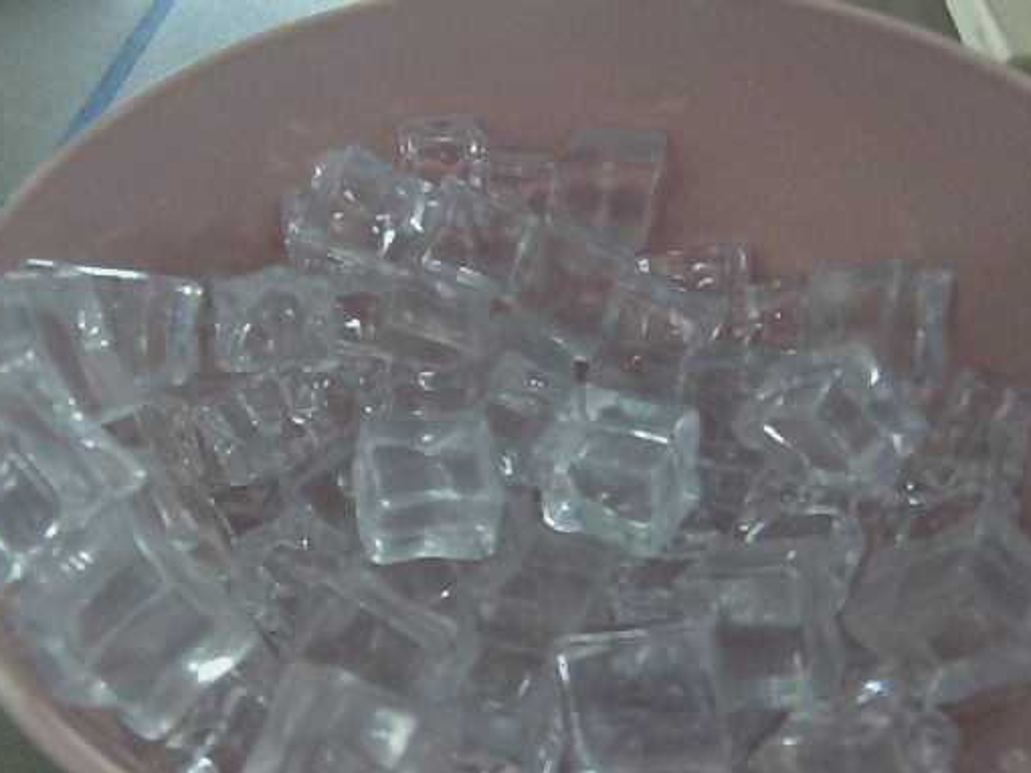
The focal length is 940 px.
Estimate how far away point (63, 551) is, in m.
0.125
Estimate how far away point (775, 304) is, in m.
0.209
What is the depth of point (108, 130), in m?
0.185
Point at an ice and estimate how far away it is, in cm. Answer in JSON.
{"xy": [965, 606], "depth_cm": 14.6}
